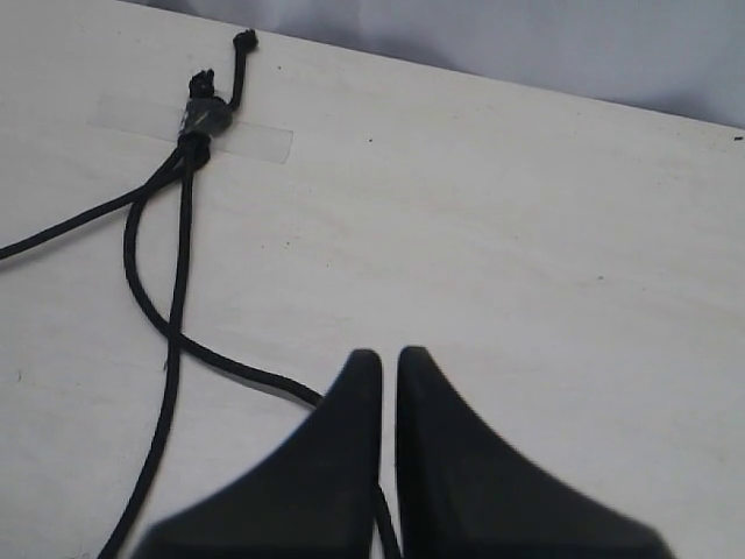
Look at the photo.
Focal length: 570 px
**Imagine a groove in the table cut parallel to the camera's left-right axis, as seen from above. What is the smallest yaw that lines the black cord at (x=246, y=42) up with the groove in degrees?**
87

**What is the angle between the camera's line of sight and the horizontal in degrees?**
60

